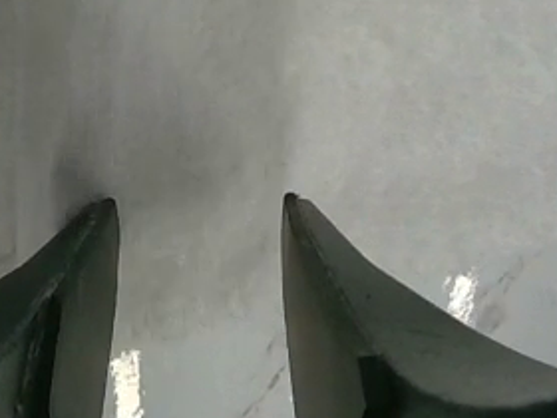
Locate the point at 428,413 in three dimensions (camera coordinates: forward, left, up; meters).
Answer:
(0.059, -0.011, -0.014)

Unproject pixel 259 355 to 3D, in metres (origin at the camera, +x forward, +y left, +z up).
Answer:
(0.224, 0.006, -0.040)

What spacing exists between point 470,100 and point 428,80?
0.015m

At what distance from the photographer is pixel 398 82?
196mm

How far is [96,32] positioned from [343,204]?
84 millimetres

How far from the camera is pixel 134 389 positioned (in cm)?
20.6

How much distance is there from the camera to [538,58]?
21.1cm

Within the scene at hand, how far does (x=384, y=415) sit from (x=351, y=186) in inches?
5.53

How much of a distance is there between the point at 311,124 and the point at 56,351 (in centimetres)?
11.6

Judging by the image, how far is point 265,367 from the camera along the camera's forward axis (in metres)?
0.228

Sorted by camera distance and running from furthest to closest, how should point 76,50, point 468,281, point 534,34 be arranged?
1. point 468,281
2. point 534,34
3. point 76,50

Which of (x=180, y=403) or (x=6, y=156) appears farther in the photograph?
(x=180, y=403)

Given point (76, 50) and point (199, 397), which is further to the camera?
point (199, 397)

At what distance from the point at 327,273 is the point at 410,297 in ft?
0.038

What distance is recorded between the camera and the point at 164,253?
0.190 metres

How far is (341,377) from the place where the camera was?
0.287 feet

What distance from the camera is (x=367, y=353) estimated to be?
0.270ft

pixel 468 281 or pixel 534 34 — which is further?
pixel 468 281

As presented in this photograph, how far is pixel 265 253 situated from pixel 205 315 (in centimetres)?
2.2

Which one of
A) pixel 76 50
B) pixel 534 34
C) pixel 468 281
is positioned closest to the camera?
pixel 76 50

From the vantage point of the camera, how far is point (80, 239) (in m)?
0.118

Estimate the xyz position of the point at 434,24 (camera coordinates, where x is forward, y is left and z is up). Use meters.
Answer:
(0.192, -0.038, 0.045)

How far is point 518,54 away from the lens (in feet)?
0.678
